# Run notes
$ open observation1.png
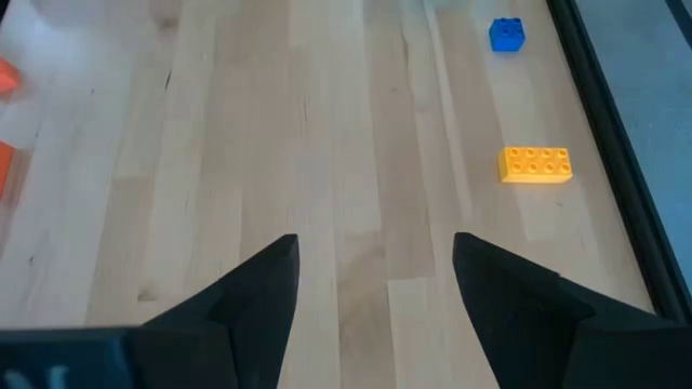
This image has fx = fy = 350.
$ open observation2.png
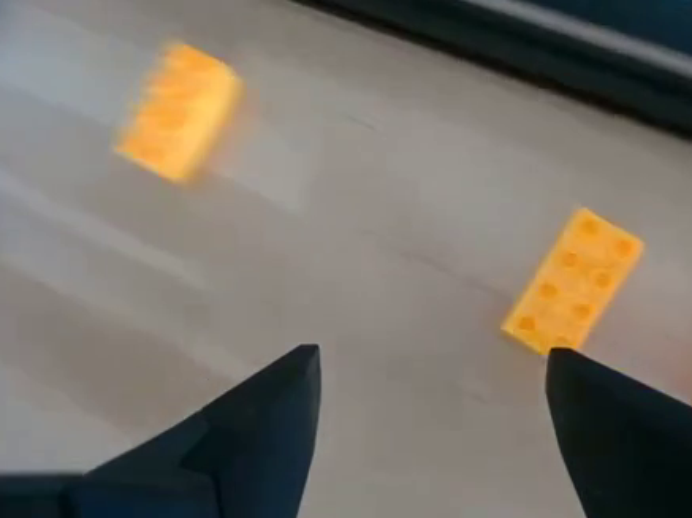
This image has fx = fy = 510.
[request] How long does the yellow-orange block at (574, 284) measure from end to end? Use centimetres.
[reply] 6.5 cm
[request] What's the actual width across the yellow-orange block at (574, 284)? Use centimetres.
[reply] 3.4 cm
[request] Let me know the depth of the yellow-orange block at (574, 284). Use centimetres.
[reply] 22.6 cm
